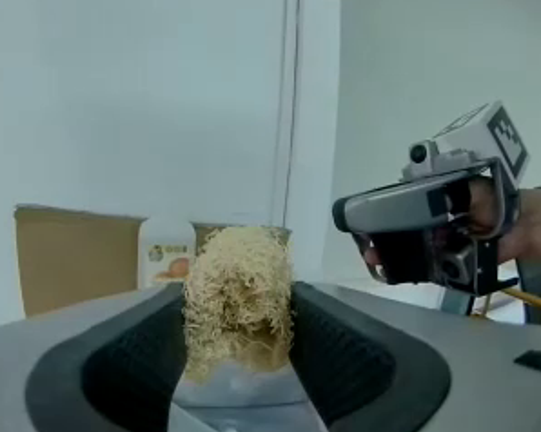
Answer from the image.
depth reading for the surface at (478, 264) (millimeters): 208
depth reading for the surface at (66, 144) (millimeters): 478
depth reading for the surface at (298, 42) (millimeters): 531
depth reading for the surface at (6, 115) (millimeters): 422
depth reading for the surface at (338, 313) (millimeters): 92
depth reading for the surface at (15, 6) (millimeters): 351
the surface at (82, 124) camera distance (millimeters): 477
